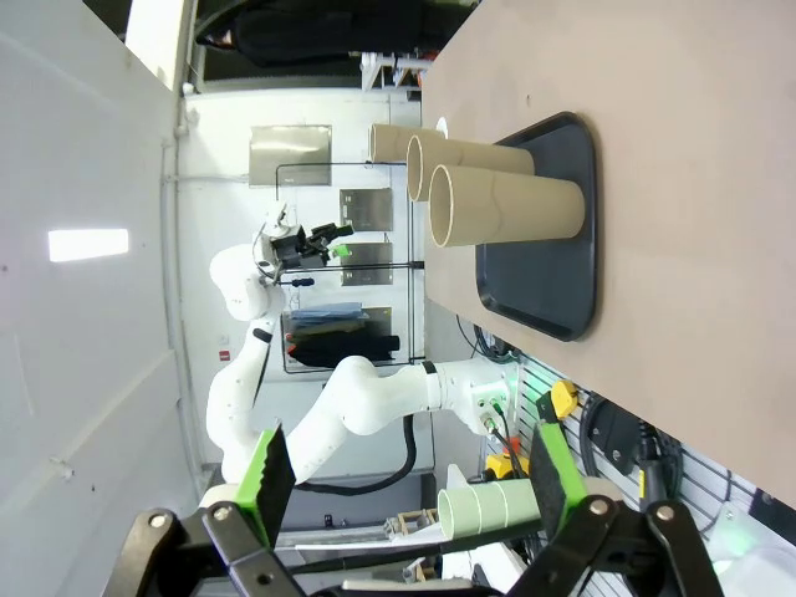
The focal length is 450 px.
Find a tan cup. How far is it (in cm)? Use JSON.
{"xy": [479, 205], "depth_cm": 42.4}
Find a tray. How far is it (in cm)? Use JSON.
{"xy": [540, 282], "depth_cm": 57.2}
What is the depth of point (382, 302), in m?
4.275
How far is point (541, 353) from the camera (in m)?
0.582
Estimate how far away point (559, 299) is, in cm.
52.6
